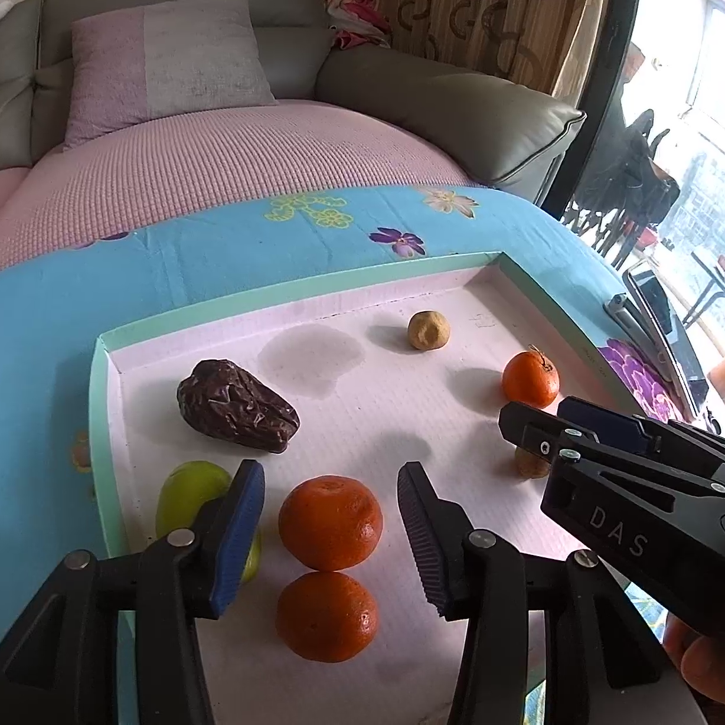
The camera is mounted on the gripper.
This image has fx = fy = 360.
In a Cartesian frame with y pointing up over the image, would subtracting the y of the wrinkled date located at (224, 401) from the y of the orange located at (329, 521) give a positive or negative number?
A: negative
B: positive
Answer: A: negative
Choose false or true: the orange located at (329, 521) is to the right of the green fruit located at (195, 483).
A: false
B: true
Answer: B: true
